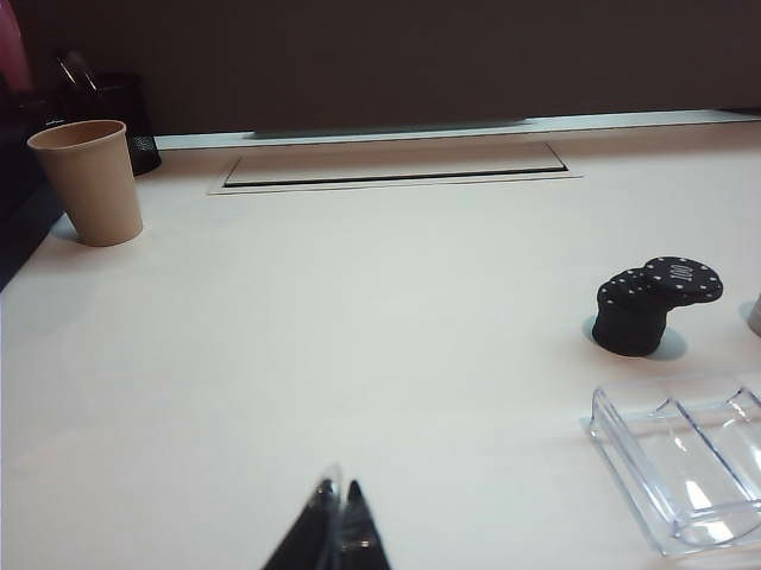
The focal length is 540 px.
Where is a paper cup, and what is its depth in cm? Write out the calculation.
Location: (89, 181)
Edges: (75, 122), (95, 246)
Size in the image = sqrt((95 - 75)^2 + (246 - 122)^2) = 126 px
True size ≈ 11.0 cm
Distance = focal length * true size / size in the image = 540 * 11.0 / 126 = 47.1 cm
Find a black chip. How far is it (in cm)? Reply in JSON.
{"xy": [684, 279], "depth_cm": 29.8}
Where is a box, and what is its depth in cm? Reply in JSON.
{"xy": [684, 469], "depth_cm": 25.7}
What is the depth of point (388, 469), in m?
0.264
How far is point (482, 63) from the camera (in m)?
0.641
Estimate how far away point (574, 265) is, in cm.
41.9
